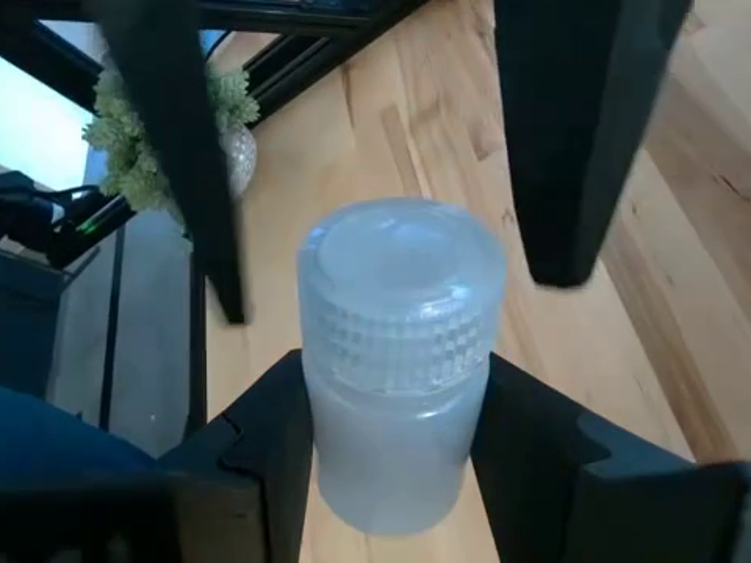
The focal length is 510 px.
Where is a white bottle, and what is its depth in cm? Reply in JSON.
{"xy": [399, 257], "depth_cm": 7.8}
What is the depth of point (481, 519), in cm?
26.6
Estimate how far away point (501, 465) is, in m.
0.081
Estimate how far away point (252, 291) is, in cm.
43.4
